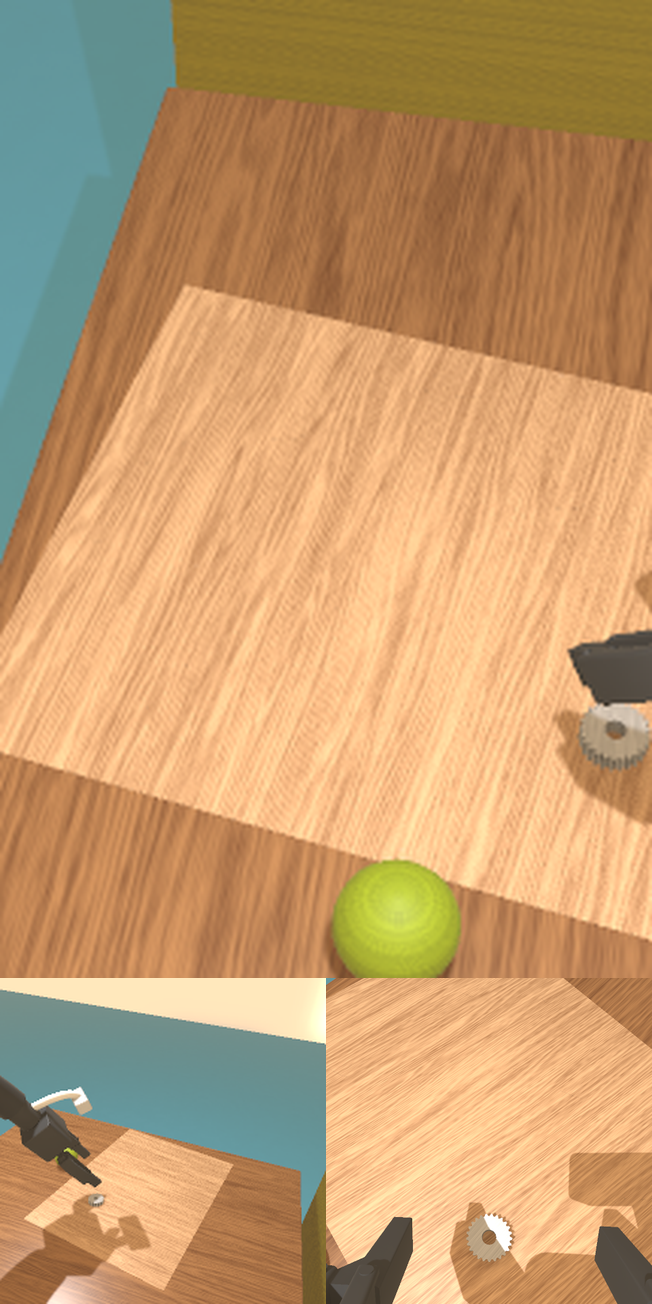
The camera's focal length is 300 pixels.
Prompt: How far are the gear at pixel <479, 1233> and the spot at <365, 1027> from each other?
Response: About 0.240 m.

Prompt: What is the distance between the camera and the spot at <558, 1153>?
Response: About 0.260 m.

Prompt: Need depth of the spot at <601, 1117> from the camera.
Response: About 0.271 m.

